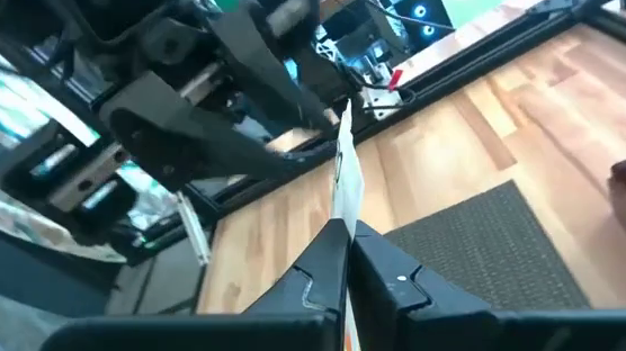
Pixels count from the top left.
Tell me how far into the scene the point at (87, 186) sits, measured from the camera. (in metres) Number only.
0.176
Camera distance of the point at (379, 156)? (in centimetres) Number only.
60.7
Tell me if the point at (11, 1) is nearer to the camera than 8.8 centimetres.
no
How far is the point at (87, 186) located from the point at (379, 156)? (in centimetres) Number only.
48.5
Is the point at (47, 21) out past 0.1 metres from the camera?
yes
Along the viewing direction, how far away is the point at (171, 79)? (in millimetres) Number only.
188
